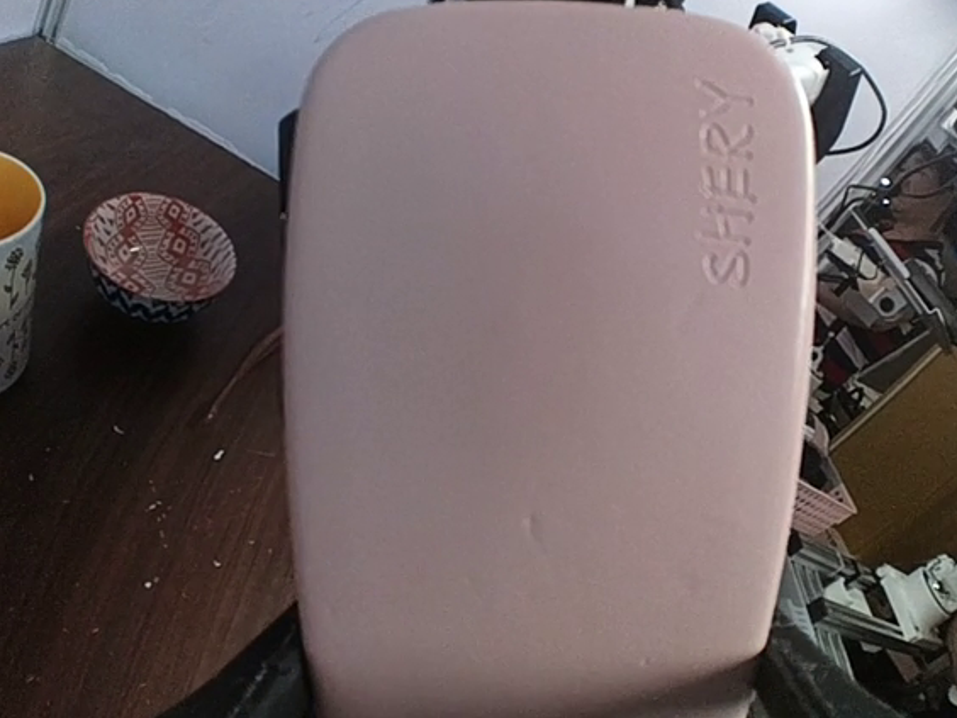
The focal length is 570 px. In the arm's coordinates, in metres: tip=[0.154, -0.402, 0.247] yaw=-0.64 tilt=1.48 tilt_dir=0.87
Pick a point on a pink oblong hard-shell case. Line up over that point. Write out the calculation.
Pink oblong hard-shell case: at (548, 253)
Spot straight below the gripper: (529, 627)
Error right in the image ~ -0.037 m (as if seen from straight overhead; perspective puts the point's pixel right of the landing spot)
Error up in the image ~ 0.006 m
Image right, in the arm's axes = (cos(yaw), sin(yaw)) = (cos(-0.64), sin(-0.64)) = (0.802, -0.597)
Image up, in the arm's axes = (-sin(yaw), cos(yaw)) = (0.597, 0.802)
Move = error right * image right + error up * image up = -0.037 * (0.802, -0.597) + 0.006 * (0.597, 0.802) = (-0.026, 0.027) m
Goal = tip + move = (0.154, -0.402) + (-0.026, 0.027) = (0.128, -0.375) m
Distance to move = sqrt((-0.026)**2 + 0.027**2) = 0.037 m
Already lined up (within 0.02 m)? 0.037 >= 0.02, so no
